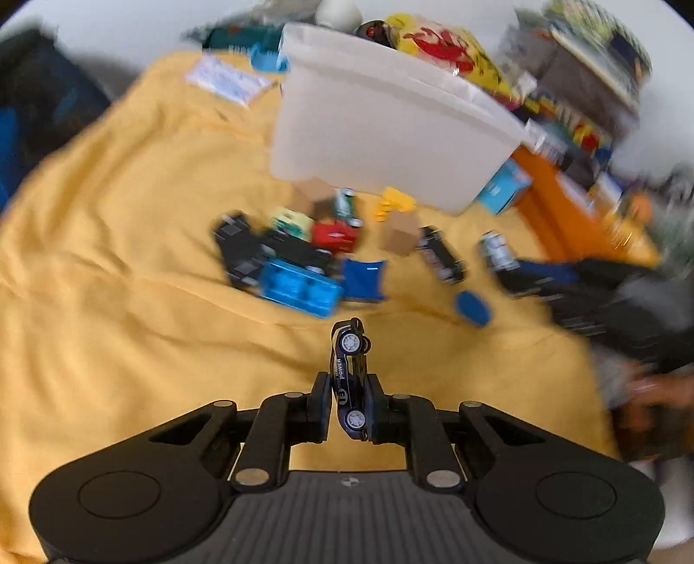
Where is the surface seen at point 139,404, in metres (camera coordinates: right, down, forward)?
(-0.116, 0.054, 0.149)

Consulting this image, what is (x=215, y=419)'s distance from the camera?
82mm

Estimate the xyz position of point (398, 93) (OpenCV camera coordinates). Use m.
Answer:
(0.043, -0.180, 0.225)

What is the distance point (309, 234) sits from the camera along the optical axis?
0.252 m

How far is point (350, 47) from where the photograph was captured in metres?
0.302

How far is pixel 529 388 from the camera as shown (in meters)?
0.258

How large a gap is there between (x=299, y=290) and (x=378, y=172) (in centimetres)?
16.6

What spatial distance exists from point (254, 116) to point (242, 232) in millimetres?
232

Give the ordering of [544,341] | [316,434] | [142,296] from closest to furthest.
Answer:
[316,434] → [142,296] → [544,341]

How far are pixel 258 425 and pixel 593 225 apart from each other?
18.89 inches

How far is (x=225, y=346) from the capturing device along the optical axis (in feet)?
0.609

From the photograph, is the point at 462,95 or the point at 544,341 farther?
the point at 462,95

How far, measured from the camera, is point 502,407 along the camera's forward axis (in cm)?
23.7

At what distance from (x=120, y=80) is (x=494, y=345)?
40.72 inches

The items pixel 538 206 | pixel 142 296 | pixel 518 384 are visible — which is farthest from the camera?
pixel 538 206

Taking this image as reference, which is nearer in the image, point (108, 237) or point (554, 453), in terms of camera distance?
point (554, 453)

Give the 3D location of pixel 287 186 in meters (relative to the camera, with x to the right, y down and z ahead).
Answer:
(-0.057, -0.118, 0.294)

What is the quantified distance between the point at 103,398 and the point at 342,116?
27.6 cm

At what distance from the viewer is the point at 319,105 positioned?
233 millimetres

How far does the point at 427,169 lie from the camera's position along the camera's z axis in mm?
309

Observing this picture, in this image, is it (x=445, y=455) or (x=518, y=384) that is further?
(x=518, y=384)

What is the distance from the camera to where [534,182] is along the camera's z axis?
44.0 cm

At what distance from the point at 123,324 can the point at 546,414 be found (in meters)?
0.348
